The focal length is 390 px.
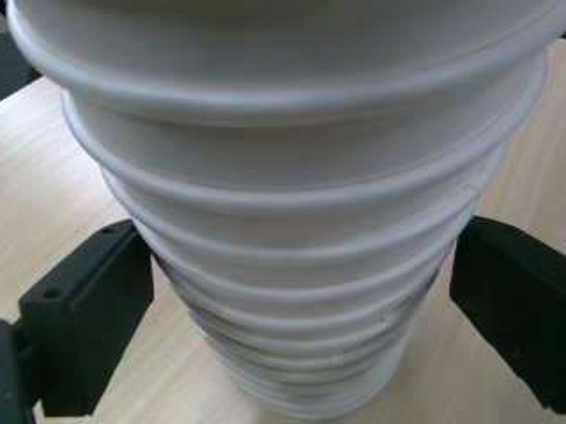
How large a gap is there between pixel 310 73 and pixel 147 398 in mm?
175

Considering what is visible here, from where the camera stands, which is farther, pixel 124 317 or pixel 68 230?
pixel 68 230

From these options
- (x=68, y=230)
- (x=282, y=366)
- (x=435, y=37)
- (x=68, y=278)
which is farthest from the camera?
(x=68, y=230)

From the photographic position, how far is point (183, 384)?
6.75 inches

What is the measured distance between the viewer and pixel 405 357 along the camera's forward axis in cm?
17.1

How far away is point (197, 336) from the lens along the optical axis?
18.5 cm

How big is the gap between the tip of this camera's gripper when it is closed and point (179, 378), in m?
0.105

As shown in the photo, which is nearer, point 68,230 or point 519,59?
point 519,59

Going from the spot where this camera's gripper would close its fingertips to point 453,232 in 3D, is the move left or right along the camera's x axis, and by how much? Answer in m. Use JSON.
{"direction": "right", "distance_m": 0.026}

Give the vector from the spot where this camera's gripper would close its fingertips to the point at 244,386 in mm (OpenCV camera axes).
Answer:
(-18, 57, 27)

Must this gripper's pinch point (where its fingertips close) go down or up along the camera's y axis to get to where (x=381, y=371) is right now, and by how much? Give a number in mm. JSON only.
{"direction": "down", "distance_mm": 44}

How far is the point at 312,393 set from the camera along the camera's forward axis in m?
0.111

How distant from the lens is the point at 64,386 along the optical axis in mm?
67

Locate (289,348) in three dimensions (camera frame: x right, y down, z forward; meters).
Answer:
(0.001, 0.030, 0.083)

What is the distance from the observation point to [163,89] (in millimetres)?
40

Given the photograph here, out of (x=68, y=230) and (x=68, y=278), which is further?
(x=68, y=230)

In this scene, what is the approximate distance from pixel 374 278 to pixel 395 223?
0.013m

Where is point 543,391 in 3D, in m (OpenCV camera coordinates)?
(0.048, 0.033, 0.072)

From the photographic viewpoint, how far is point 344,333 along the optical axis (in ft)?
0.259

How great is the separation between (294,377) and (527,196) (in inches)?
7.44

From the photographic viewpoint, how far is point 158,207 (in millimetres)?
58

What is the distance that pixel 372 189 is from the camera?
0.159 feet

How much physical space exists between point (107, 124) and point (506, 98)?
5.2 cm

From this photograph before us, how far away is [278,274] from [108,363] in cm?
4.2

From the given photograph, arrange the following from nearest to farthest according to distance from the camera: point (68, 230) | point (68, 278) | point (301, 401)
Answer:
point (68, 278), point (301, 401), point (68, 230)

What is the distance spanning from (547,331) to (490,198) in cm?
16.9

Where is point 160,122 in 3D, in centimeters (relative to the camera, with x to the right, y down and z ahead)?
(-1.4, -1.0, 4.4)
